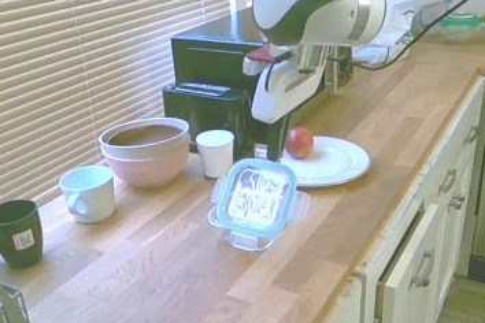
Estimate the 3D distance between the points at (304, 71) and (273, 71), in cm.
7.6
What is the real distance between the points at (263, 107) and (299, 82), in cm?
9.8
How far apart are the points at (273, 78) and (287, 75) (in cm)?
2.4
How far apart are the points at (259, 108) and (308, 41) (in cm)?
13.7
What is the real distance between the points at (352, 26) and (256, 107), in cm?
17.7
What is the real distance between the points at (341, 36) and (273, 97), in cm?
13.1
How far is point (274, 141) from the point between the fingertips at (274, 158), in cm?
3.8
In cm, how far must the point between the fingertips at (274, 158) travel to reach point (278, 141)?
4.1
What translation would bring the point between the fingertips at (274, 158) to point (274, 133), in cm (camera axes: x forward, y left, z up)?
-3.6, 0.2, 3.9
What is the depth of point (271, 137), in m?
0.880
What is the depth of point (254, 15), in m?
0.670
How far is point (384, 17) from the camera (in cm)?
68.7
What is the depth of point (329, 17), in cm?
65.1
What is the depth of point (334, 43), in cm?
69.1
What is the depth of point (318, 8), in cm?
60.6
